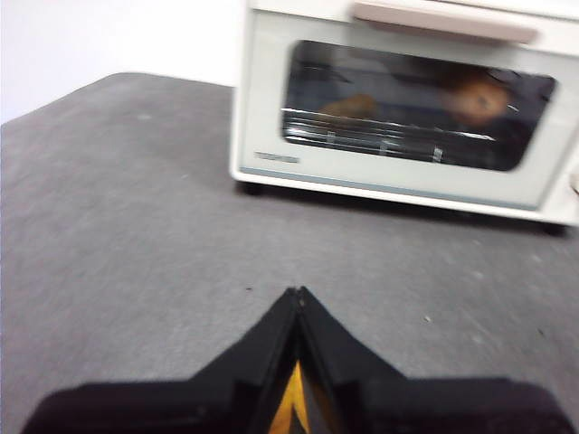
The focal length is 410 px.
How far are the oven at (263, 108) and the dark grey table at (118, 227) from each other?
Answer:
Approximately 16.4cm.
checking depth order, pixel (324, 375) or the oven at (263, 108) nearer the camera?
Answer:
Pixel (324, 375) is nearer the lens.
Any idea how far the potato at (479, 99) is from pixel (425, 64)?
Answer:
That's roughly 5.6cm.
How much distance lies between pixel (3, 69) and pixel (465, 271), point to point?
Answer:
Looks like 90.3cm.
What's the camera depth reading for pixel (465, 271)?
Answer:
I'd say 36.0cm.
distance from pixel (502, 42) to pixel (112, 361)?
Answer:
35.1cm
